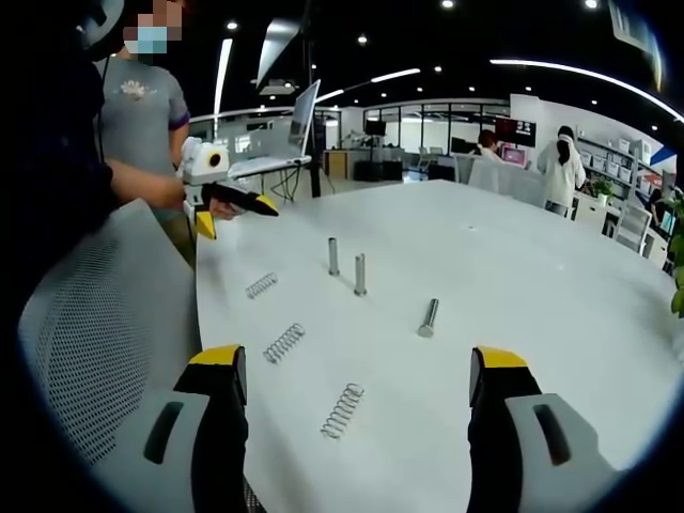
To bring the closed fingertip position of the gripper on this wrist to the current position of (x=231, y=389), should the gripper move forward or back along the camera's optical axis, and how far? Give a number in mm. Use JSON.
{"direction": "back", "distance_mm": 70}

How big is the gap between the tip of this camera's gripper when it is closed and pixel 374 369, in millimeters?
81

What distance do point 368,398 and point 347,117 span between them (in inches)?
234.73

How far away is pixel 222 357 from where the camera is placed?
70 mm

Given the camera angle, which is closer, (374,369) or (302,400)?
(302,400)

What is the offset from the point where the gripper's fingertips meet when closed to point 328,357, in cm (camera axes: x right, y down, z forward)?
(-2.5, 4.1, 7.7)

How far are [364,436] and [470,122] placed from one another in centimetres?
598.9

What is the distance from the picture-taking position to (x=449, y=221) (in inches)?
21.63

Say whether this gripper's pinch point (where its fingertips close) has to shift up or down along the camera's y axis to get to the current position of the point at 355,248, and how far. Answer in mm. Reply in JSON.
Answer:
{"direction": "up", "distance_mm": 69}

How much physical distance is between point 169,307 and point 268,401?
21.2cm

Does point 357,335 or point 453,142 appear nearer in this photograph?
point 357,335

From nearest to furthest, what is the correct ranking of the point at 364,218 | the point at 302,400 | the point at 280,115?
the point at 302,400 → the point at 364,218 → the point at 280,115

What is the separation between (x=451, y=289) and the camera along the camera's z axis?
293 millimetres

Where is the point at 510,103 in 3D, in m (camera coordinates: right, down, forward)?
(3.361, -3.138, 3.064)

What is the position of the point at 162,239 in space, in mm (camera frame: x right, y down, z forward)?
(-329, -21, 295)

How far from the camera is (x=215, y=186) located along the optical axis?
1.003 feet

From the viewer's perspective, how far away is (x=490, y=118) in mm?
3771

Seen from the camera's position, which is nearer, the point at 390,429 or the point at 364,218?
the point at 390,429

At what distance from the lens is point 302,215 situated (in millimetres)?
609

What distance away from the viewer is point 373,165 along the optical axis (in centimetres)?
498.4

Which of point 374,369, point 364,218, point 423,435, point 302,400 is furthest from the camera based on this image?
point 364,218

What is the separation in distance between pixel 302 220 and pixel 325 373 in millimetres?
437

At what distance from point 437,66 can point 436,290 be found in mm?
4926

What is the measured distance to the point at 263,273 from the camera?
344 mm

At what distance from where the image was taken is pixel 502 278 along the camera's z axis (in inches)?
12.08

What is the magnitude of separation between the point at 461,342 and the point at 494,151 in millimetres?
2424

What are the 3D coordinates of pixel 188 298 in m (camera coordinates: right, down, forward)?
(-0.262, 0.075, 0.292)
